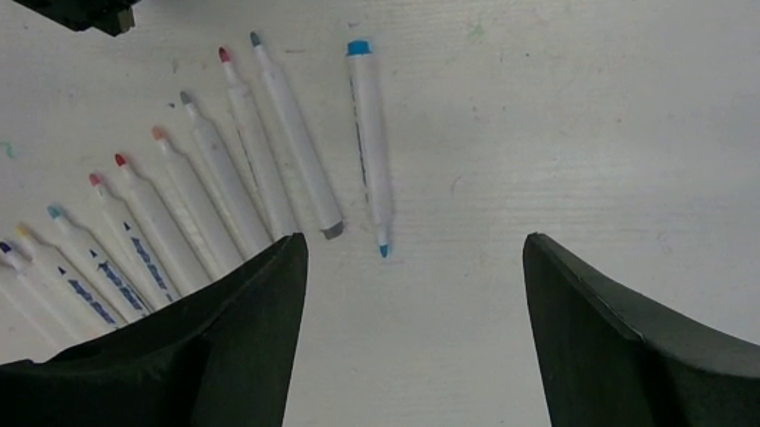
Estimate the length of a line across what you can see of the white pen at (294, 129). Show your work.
Physical size ≈ 11.4 cm
Opposite edges: (256, 33), (337, 236)
Apparent size = √((337 − 256)² + (236 − 33)²) = 219 px
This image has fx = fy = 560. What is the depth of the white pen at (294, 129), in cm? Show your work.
Distance = focal length × physical size ÷ apparent size = 560 × 11.4 ÷ 219 = 29.2 cm
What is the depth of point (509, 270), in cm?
30.4
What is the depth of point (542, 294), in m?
0.131
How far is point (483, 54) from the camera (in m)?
0.286
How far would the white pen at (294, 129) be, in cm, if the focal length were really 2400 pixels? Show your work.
Distance = focal length × physical size ÷ apparent size = 2400 × 11.4 ÷ 219 = 124.9 cm
